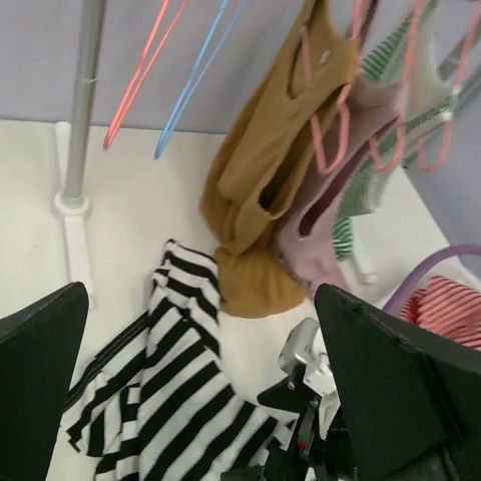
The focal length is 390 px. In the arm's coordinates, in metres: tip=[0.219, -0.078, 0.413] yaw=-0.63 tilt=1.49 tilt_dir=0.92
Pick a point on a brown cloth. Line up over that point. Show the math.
Brown cloth: pixel (259, 169)
Spot straight below the gripper: (114, 444)
Gap right in the image ≈ 0.133 m
Gap up in the image ≈ 0.326 m
Image right, in the arm's axes = (cos(yaw), sin(yaw)) = (cos(-0.63), sin(-0.63)) = (0.808, -0.589)
Image up, in the arm's axes = (-sin(yaw), cos(yaw)) = (0.589, 0.808)
Move = gap right * image right + gap up * image up = 0.133 * (0.808, -0.589) + 0.326 * (0.589, 0.808) = (0.299, 0.185) m
Goal = tip + move = (0.219, -0.078) + (0.299, 0.185) = (0.518, 0.107) m
Distance to move = sqrt(0.299^2 + 0.185^2) = 0.352 m
Lined up before moving (within 0.02 m)? 0.352 >= 0.02, so no
